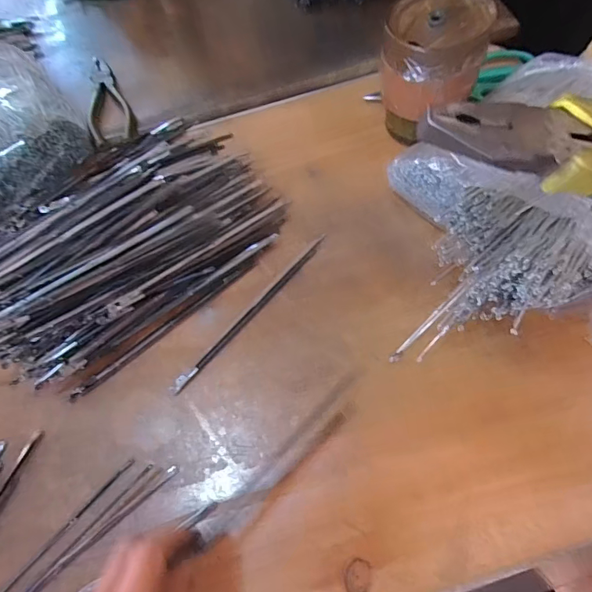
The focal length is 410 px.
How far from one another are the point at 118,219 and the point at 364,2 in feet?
1.396

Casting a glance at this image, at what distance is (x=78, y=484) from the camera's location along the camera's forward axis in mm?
306

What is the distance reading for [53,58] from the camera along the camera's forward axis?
53.0 centimetres

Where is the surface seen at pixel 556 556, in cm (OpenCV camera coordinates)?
(16.4, 16.4, 26.0)

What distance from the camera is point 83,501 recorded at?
29.9cm

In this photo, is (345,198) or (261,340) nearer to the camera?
(261,340)

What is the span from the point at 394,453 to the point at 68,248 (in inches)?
11.69

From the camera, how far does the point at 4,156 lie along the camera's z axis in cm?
39.3

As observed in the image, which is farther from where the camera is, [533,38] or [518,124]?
[533,38]

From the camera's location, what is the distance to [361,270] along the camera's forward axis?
1.172ft

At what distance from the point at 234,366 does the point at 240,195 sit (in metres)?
0.158

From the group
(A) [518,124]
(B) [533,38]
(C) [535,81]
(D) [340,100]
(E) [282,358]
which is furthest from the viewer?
(B) [533,38]

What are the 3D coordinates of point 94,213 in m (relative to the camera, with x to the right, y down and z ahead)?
(-0.166, -0.068, 0.339)

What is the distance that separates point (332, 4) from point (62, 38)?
14.48 inches

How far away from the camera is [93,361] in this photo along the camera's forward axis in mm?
341

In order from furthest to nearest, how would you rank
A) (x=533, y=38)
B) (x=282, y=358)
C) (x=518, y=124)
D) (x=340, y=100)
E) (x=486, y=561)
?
(x=533, y=38)
(x=340, y=100)
(x=282, y=358)
(x=486, y=561)
(x=518, y=124)

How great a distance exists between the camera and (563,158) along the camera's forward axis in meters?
0.133

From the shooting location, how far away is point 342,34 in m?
0.499

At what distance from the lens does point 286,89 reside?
18.78 inches

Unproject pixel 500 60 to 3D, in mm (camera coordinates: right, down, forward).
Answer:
(226, -261, 457)

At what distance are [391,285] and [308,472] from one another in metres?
0.160

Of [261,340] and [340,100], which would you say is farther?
[340,100]

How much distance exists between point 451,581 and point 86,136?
0.502m
